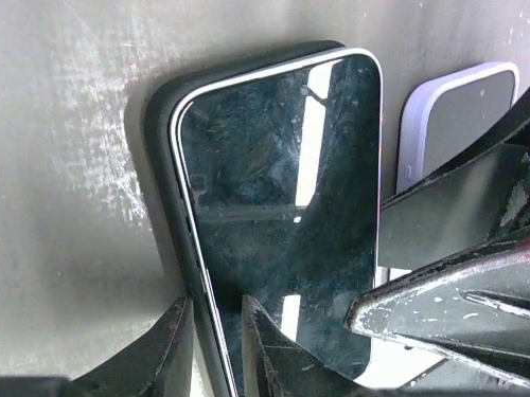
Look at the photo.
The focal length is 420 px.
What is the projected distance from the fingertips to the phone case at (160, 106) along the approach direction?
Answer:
23 millimetres
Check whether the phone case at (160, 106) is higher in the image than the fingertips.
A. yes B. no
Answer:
A. yes
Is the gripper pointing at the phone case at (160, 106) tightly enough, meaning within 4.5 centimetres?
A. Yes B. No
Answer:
B. No
